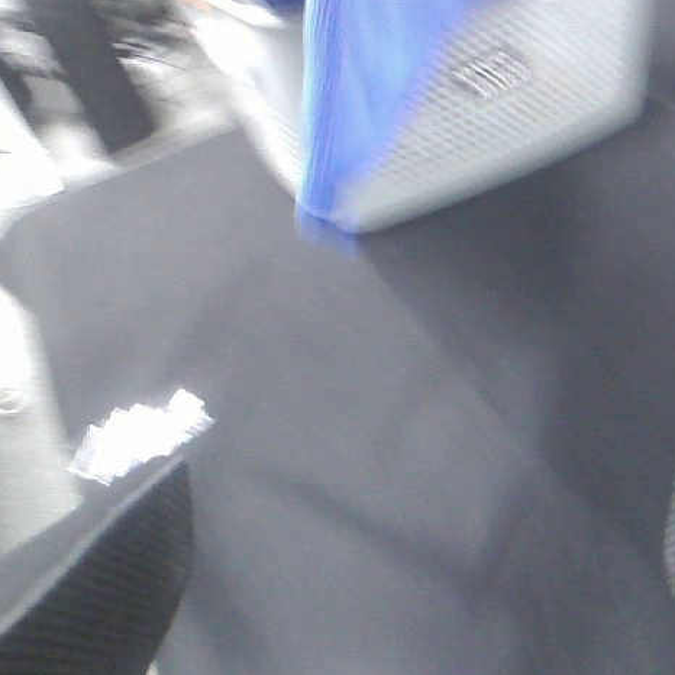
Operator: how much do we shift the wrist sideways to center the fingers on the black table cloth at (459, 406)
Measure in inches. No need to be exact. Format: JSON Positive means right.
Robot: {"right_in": 1}
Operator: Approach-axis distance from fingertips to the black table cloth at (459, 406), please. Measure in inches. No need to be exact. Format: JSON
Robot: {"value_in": 11}
